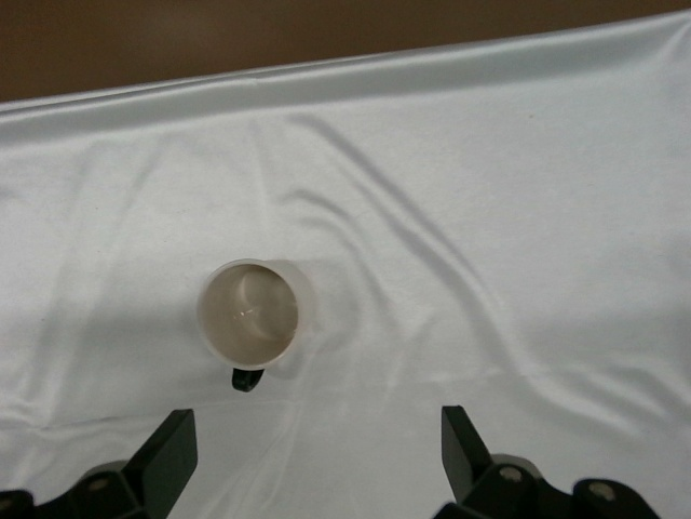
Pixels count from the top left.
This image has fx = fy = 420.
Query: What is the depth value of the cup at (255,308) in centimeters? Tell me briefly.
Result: 44.0 cm, roughly.
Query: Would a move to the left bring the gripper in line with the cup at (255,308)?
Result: Yes.
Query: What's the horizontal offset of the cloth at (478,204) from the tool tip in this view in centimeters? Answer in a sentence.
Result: My estimate is 14.4 cm right.
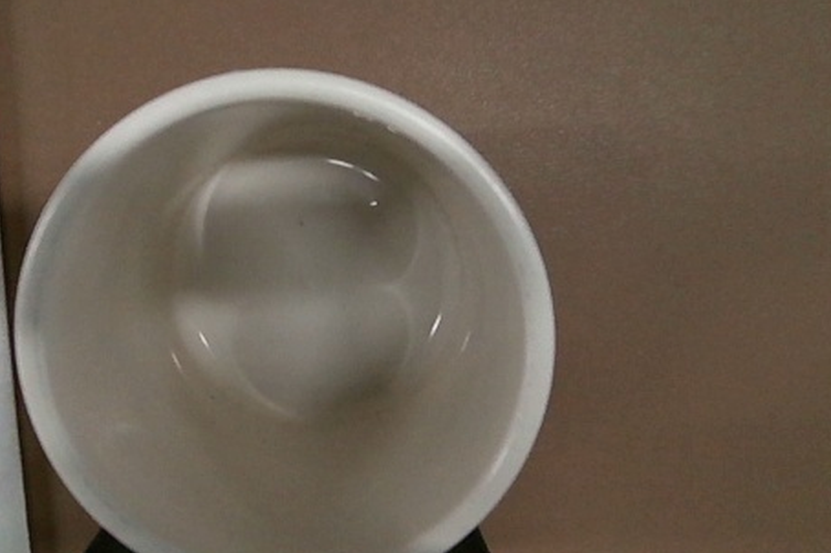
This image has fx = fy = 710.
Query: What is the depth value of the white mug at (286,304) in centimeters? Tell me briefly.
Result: 20.8 cm, roughly.
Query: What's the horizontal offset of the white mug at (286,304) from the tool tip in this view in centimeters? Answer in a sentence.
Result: My estimate is 0.4 cm left.
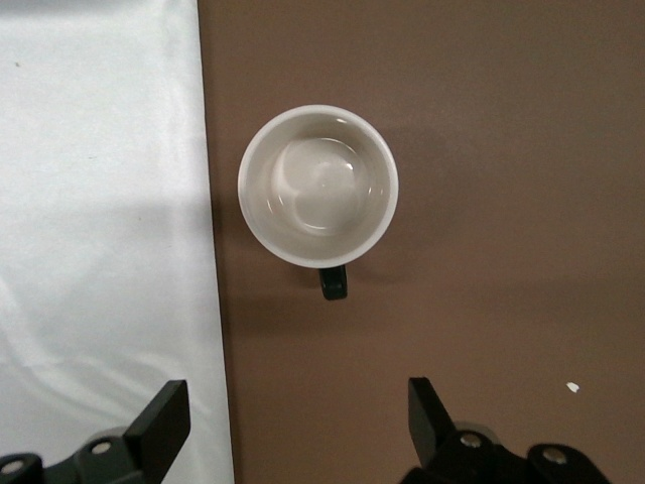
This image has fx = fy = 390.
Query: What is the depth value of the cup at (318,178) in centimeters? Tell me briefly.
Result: 31.3 cm, roughly.
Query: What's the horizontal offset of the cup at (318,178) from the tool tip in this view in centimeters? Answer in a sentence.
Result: My estimate is 0.8 cm right.
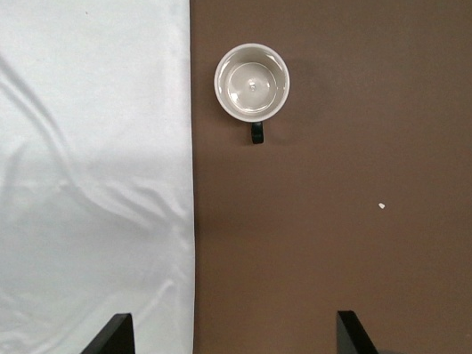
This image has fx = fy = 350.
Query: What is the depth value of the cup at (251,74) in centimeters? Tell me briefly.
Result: 50.8 cm, roughly.
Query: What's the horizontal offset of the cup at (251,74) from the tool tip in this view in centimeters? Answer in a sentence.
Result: My estimate is 0.4 cm right.
